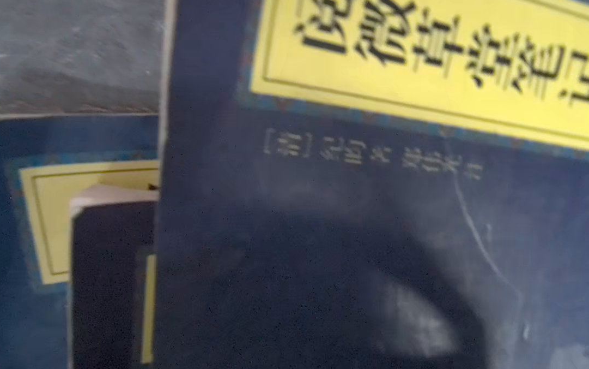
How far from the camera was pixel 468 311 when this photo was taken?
0.10 meters

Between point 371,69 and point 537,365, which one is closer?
point 371,69

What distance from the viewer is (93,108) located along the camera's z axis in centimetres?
11.6

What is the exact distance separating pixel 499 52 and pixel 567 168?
35 millimetres

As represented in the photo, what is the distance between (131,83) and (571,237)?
134 millimetres

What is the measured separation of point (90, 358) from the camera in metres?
0.09

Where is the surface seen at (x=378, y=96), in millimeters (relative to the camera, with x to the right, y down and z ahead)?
(19, -18, 82)

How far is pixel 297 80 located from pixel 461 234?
5.5 centimetres

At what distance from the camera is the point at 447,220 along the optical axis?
0.09 metres

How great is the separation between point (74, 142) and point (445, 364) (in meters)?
0.11

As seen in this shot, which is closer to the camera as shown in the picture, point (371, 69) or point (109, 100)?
point (371, 69)

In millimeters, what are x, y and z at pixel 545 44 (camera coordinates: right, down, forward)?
(59, -31, 83)

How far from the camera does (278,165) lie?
0.270ft

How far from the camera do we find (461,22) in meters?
0.08

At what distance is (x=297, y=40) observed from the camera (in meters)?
0.08

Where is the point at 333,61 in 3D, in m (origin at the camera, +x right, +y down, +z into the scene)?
(0.009, -0.024, 0.079)

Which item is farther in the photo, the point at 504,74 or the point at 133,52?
the point at 133,52

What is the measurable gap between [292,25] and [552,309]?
10.2 cm

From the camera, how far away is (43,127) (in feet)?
0.31

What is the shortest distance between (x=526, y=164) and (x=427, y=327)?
1.87 inches

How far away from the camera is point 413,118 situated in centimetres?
8.4
